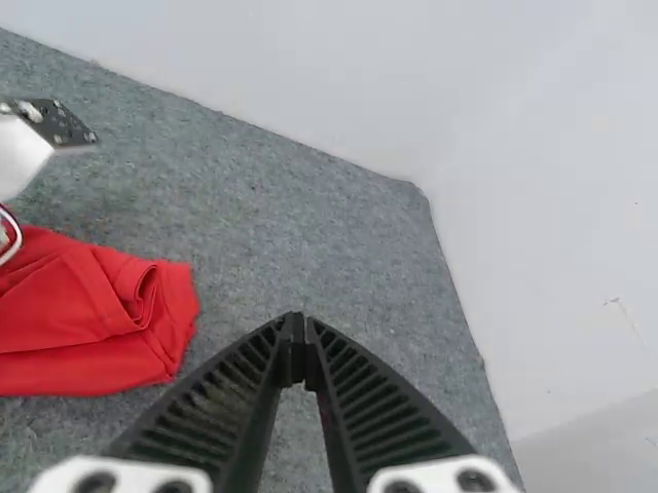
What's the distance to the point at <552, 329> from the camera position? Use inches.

22.9in from the camera.

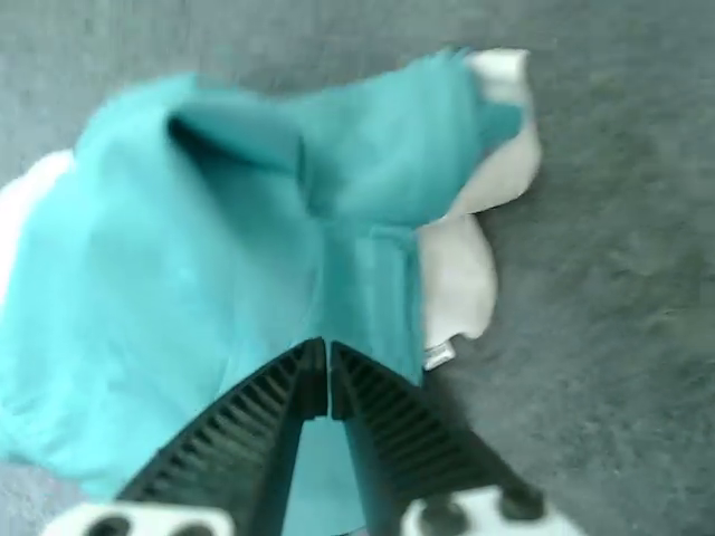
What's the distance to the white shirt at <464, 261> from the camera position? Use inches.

8.8in from the camera.

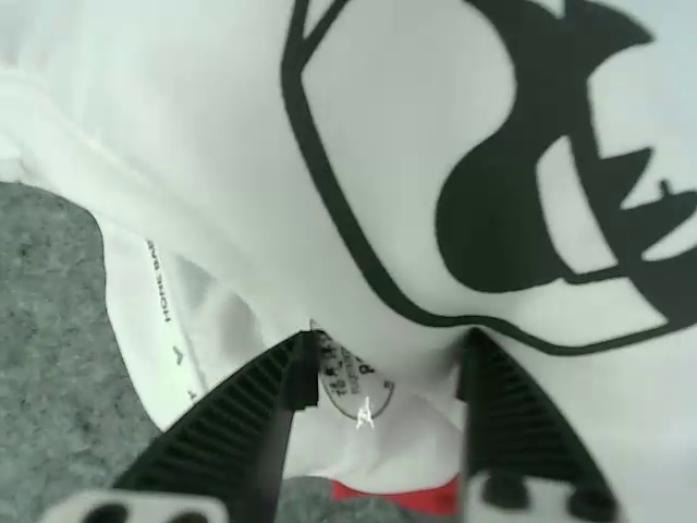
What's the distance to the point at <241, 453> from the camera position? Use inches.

3.5in from the camera.

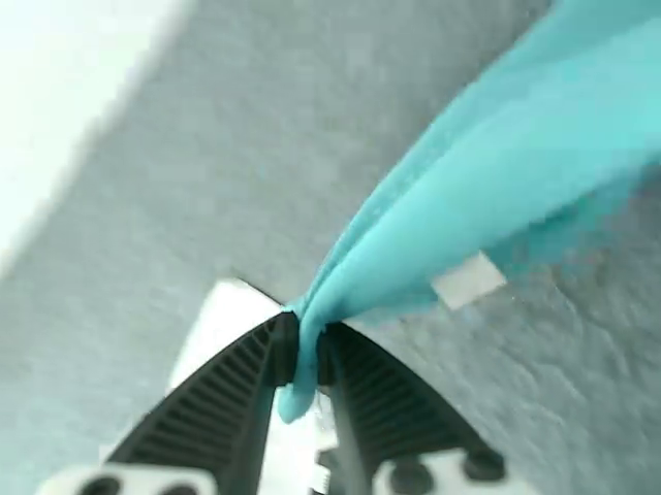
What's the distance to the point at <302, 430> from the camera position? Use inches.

10.1in from the camera.

